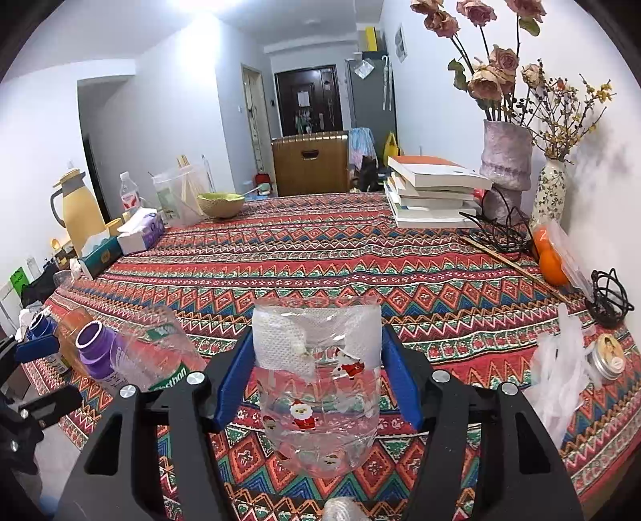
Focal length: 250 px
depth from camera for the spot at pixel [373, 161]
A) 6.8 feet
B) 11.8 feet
A)
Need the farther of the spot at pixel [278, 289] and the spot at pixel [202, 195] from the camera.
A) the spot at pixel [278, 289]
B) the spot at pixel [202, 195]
B)
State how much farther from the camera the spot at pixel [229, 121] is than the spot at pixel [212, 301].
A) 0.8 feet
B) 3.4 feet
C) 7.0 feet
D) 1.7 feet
C)
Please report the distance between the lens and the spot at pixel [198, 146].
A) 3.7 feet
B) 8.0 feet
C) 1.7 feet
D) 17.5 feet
B)
